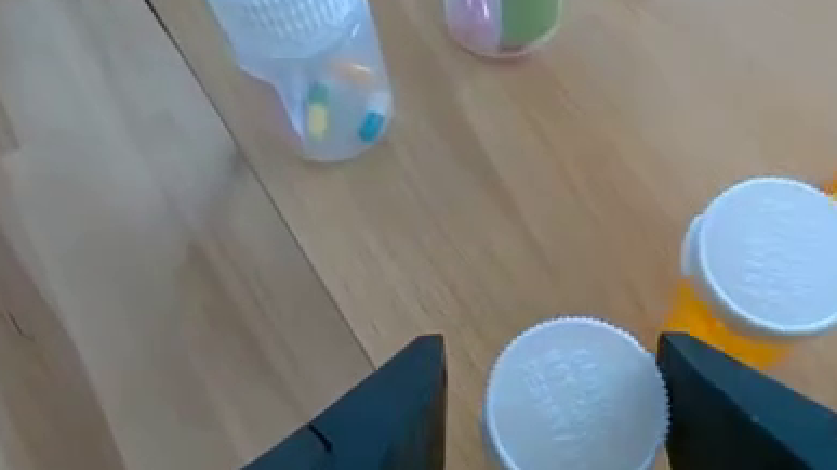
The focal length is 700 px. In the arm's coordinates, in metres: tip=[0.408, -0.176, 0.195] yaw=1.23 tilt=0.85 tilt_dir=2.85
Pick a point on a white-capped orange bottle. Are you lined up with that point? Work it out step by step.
White-capped orange bottle: pixel (578, 408)
Going straight down, the gripper lands at: (563, 358)
Offset right in the image ~ 0.001 m
Offset up in the image ~ -0.010 m
Image right, in the arm's axes = (cos(yaw), sin(yaw)) = (cos(1.23), sin(1.23)) = (0.334, 0.942)
Image up, in the arm's axes = (-sin(yaw), cos(yaw)) = (-0.942, 0.334)
Move = offset right * image right + offset up * image up = 0.001 * (0.334, 0.942) + (-0.010) * (-0.942, 0.334) = (0.010, -0.002) m
Target = tip + move = (0.408, -0.176) + (0.010, -0.002) = (0.418, -0.178) m
Length of the move = sqrt(0.010**2 + (-0.002)**2) = 0.010 m
Lined up (within 0.02 m)? 0.010 < 0.02, so yes
